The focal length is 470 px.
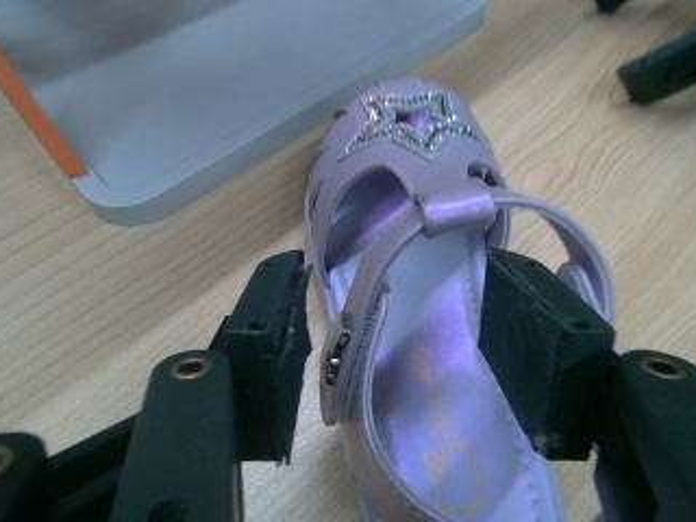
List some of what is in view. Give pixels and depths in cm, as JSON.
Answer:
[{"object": "lilac plastic sandal", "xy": [418, 316], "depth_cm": 15.5}]

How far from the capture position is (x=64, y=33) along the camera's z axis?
0.250 meters

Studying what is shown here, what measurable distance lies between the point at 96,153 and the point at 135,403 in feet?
0.365

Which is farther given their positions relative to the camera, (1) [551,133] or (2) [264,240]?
(1) [551,133]

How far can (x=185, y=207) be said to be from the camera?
7.67 inches

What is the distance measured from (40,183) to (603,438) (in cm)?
22.5

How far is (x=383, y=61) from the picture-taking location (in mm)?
235

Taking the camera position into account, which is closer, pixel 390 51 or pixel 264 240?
pixel 264 240

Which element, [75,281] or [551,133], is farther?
[551,133]

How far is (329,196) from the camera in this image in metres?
0.143

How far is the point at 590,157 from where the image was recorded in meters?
0.211

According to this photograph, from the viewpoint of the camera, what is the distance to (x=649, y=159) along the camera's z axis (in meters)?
0.210

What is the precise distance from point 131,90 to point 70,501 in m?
0.212

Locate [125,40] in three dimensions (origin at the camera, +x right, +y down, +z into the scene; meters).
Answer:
(-0.119, -0.118, 0.247)

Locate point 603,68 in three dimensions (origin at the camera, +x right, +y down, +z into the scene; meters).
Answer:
(0.135, -0.102, 0.248)

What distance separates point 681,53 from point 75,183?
0.263 m

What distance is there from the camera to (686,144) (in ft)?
0.708

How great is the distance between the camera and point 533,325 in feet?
0.260
